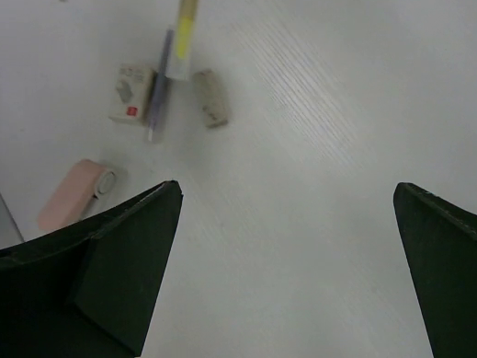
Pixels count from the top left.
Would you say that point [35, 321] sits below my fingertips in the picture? Yes.
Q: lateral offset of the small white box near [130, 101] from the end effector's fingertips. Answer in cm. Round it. Left 14 cm.
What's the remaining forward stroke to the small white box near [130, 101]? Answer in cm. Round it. Approx. 16 cm.
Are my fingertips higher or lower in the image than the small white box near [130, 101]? Lower.
